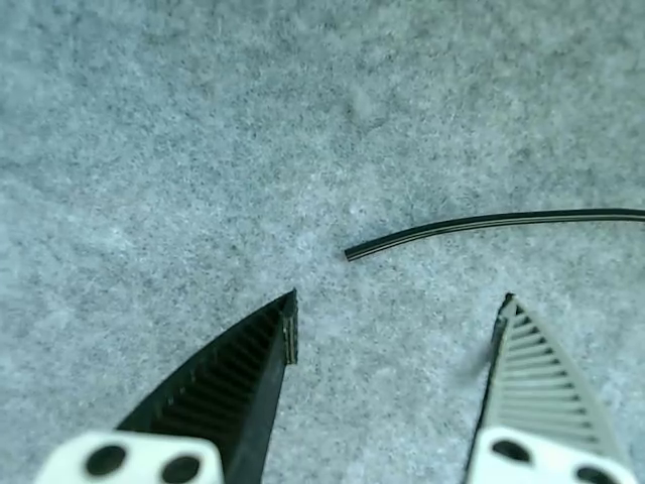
### Looking at this photo, what's the depth of the point at (436, 268)? Round it. Reply in plain English.
The point at (436, 268) has a depth from the camera of 15 cm.

### Depth reading at the point at (371, 114)? Round it. Reply in plain English.
The estimated depth of the point at (371, 114) from the camera is 14 cm.

### Estimate how far from the lens the point at (219, 96) is. Round it. Reply in plain English.
The range from the camera to the point at (219, 96) is 13 cm.

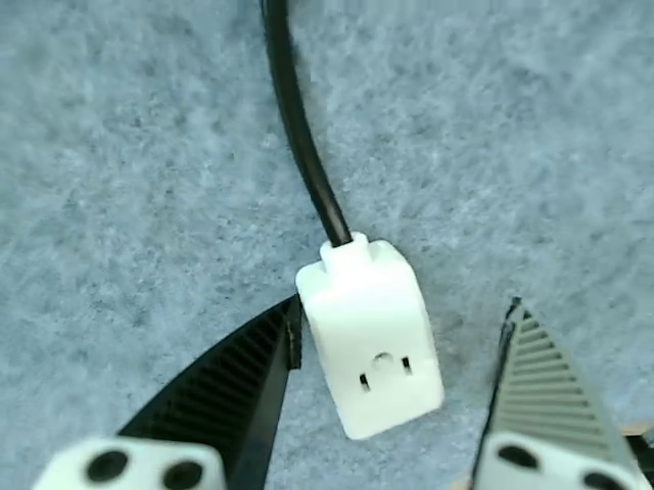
### Looking at this photo, what's the depth of the grey carpet at (123, 153)? Round it. Reply in plain English.
The grey carpet at (123, 153) has a depth from the camera of 10 cm.

### Depth reading at the point at (3, 221)? Round it. Reply in plain English.
The estimated depth of the point at (3, 221) from the camera is 11 cm.

### Estimate how far from the lens the point at (224, 350) is. Round it. Reply in plain English.
The range from the camera to the point at (224, 350) is 11 cm.

